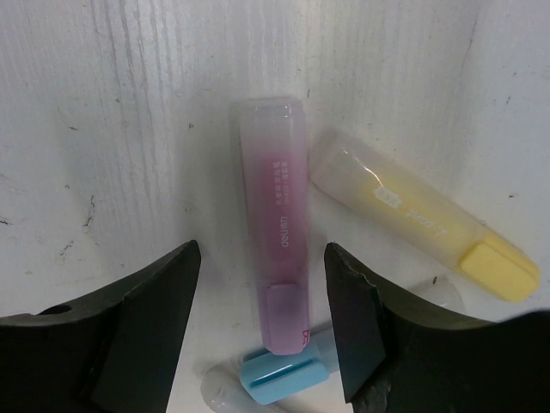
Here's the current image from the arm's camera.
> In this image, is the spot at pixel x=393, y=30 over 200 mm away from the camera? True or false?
false
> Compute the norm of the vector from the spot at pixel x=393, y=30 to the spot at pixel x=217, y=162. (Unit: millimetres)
roughly 78 mm
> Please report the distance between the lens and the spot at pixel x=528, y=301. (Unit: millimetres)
roughly 175 mm
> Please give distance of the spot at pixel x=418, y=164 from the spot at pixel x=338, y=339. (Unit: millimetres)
roughly 76 mm
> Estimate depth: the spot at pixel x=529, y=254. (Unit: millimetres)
roughly 161 mm
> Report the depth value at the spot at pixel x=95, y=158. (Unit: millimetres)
roughly 129 mm
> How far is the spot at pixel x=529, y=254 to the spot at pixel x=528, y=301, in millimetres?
roughly 32 mm
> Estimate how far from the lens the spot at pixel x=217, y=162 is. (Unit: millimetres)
roughly 132 mm
